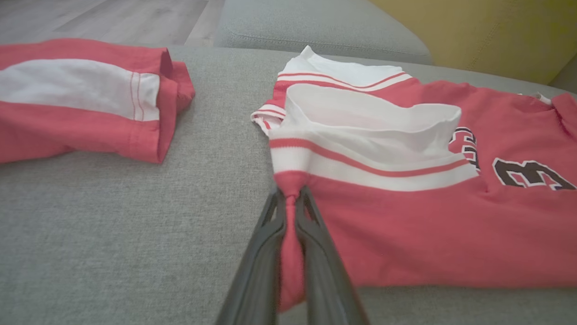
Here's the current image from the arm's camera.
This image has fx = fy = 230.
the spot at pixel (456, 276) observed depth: 120 mm
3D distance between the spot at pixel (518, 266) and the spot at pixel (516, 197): 65 mm
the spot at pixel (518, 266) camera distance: 125 mm
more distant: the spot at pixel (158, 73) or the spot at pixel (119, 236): the spot at pixel (158, 73)
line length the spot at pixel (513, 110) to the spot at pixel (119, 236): 397 mm
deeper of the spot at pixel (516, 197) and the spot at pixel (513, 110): the spot at pixel (513, 110)
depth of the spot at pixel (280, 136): 114 mm
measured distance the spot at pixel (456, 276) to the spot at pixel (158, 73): 238 mm
